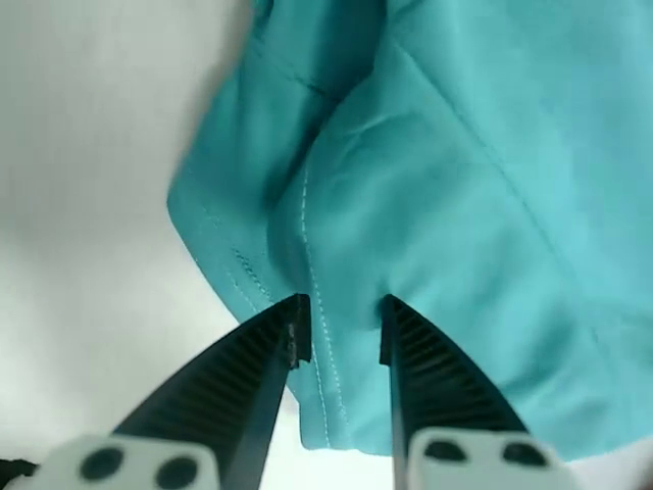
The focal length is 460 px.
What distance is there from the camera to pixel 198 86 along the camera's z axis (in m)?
0.120

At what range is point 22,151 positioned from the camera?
0.130 meters

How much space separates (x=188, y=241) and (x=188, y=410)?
0.208ft

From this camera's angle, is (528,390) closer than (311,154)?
No

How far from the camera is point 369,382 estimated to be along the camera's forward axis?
147 mm

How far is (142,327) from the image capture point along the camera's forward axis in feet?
0.509

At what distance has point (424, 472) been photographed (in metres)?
0.070

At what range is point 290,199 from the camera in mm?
122

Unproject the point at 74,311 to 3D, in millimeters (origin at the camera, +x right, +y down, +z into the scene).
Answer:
(-86, 22, 153)

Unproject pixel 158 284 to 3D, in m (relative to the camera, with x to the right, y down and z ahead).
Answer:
(-0.057, 0.012, 0.147)

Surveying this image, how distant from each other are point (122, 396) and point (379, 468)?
10.0cm

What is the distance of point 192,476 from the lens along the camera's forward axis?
7.1 cm

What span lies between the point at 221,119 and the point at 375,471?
0.143m

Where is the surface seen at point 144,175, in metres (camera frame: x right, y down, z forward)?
(-0.055, -0.020, 0.131)

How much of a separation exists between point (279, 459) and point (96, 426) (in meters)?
0.071

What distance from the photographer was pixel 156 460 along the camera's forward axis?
0.232 ft

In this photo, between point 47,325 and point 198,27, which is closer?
point 198,27

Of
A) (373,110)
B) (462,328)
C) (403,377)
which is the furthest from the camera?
(462,328)

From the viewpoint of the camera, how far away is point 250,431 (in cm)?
8.8

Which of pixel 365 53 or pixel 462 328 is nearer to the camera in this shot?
pixel 365 53

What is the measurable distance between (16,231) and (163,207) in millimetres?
47

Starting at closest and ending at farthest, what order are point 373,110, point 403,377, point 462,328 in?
point 403,377 → point 373,110 → point 462,328

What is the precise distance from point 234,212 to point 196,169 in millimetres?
16
